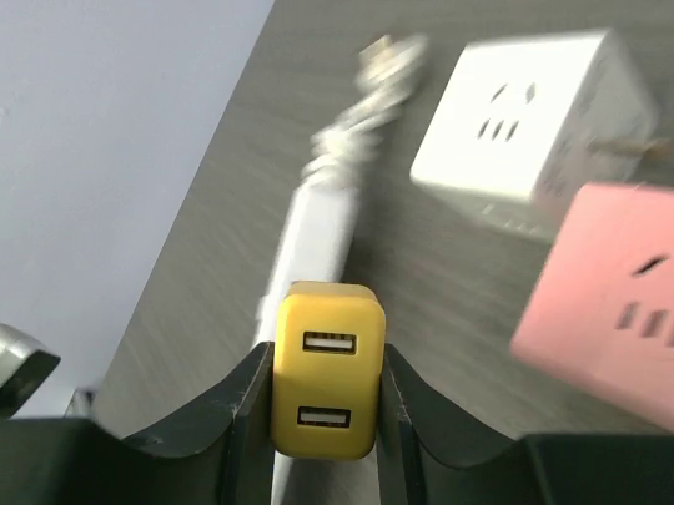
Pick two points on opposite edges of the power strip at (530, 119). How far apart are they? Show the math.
Physical size ≈ 7.9 cm
Edges: (448, 83), (635, 166)
Size in pixels = √((635 - 448)² + (166 - 83)²) = 205 px
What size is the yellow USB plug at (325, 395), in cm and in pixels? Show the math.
Physical size ≈ 4.2 cm
Edges: (321, 457), (334, 283)
Size in pixels = √((334 - 321)² + (457 - 283)²) = 174 px
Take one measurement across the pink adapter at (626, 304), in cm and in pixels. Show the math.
Physical size ≈ 6.0 cm
Edges: (621, 406), (632, 186)
Size in pixels = √((632 - 621)² + (406 - 186)²) = 220 px
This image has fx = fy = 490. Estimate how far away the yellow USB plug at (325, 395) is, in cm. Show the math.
Distance from the camera = focal length × physical size / size in pixels = 490 × 4.2 / 174 = 11.8 cm
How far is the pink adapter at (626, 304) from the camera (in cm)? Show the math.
Distance from the camera = focal length × physical size / size in pixels = 490 × 6.0 / 220 = 13.4 cm
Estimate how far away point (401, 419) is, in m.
0.092
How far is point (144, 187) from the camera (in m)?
0.549
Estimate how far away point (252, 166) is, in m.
0.427
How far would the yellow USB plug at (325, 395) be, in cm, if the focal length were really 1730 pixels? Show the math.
Distance from the camera = focal length × physical size / size in pixels = 1730 × 4.2 / 174 = 41.8 cm
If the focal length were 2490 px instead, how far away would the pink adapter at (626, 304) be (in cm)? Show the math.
Distance from the camera = focal length × physical size / size in pixels = 2490 × 6.0 / 220 = 67.9 cm
